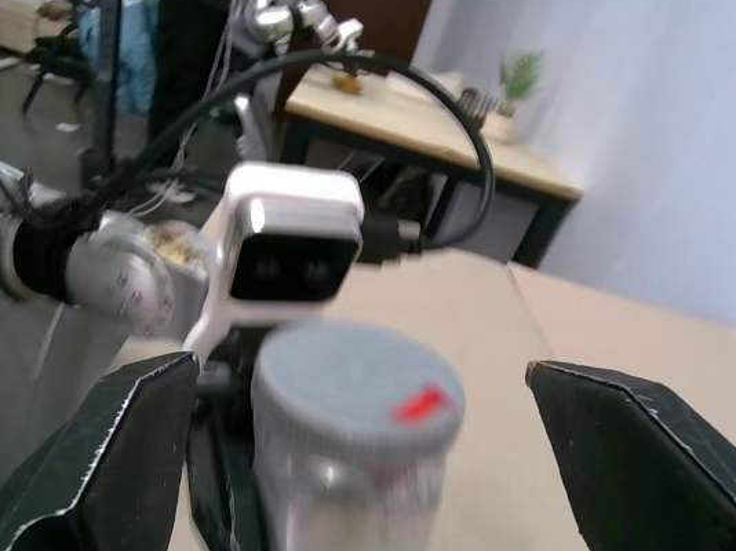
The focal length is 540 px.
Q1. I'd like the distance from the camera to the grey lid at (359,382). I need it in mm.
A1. 116 mm or so.

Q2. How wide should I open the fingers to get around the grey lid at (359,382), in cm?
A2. That'd be about 4.6 cm.

